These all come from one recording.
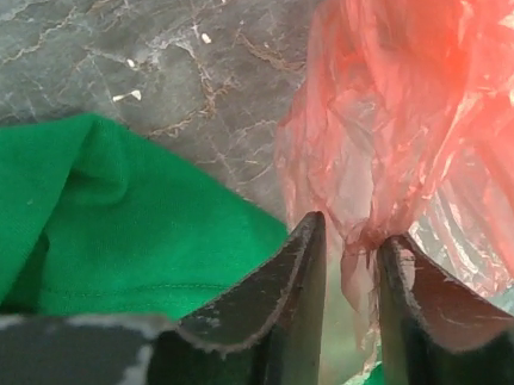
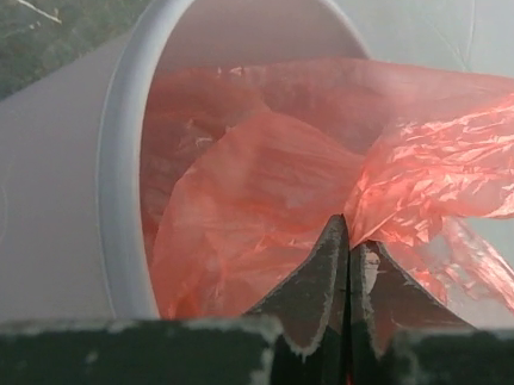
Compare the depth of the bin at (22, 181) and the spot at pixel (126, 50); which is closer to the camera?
the spot at pixel (126, 50)
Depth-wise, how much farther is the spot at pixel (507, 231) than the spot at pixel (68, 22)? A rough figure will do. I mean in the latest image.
244 millimeters
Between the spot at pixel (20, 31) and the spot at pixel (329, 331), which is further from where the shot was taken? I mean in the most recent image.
the spot at pixel (20, 31)
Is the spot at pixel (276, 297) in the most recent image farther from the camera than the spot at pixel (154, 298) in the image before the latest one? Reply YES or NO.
NO
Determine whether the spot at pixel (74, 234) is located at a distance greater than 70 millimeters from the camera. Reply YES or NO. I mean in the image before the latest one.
YES
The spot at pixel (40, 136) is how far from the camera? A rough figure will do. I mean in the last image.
211 millimeters
